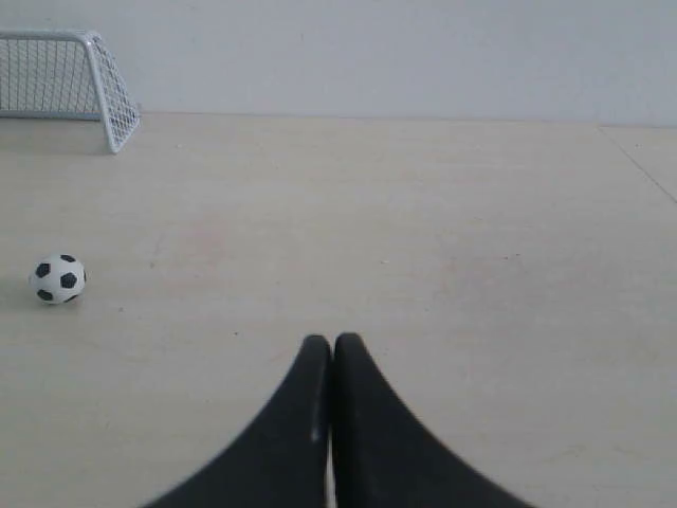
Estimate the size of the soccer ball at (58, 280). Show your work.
Actual size: about 3.5 cm
Edges: (58, 254), (58, 304)
Size in pixels = 304 - 254 = 50 px
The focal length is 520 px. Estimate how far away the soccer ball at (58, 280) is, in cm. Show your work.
Distance from the camera = focal length * actual size / size in pixels = 520 * 3.5 / 50 = 36.4 cm
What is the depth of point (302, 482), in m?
0.064
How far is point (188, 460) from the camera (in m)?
0.285
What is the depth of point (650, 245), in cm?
46.4
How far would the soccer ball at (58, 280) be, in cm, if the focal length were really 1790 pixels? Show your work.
Distance from the camera = focal length * actual size / size in pixels = 1790 * 3.5 / 50 = 125.3 cm
